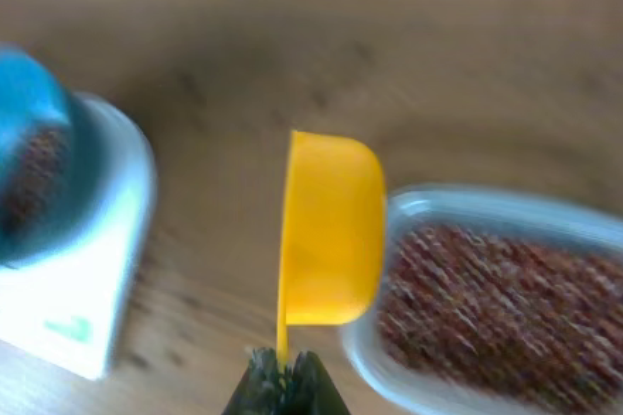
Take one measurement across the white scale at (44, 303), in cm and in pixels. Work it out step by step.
True size ≈ 21.4 cm
Opposite edges: (25, 349), (132, 124)
Size in the image = √((132 - 25)² + (349 - 124)²) = 249 px
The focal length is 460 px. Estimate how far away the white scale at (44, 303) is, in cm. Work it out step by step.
Depth = focal length × true size / size in the image = 460 × 21.4 / 249 = 39.5 cm
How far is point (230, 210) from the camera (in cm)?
37.1
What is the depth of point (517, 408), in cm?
24.3
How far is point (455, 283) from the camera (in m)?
0.270
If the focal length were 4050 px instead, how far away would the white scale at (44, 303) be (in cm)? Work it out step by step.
Depth = focal length × true size / size in the image = 4050 × 21.4 / 249 = 348.1 cm
